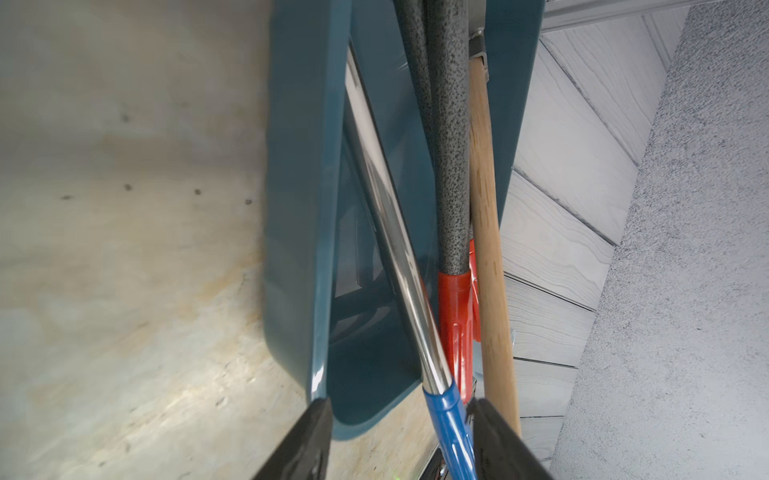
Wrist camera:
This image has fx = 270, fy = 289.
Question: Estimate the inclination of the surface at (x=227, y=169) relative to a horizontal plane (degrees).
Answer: Roughly 0 deg.

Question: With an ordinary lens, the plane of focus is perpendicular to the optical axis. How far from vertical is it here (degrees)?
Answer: Roughly 35 deg.

